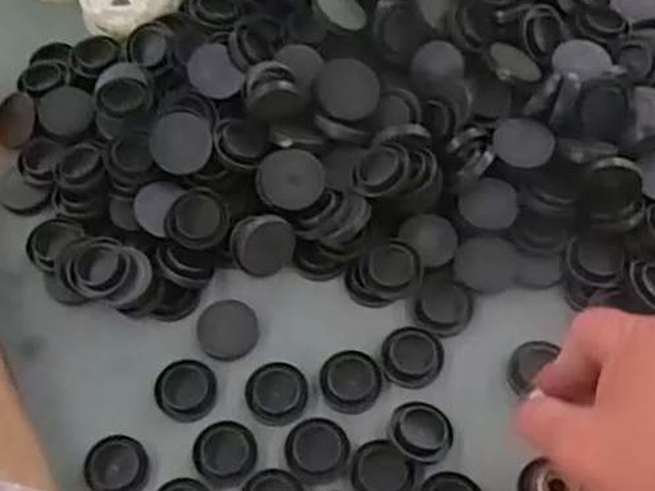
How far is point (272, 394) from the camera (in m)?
0.407
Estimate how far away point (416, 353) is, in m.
0.412
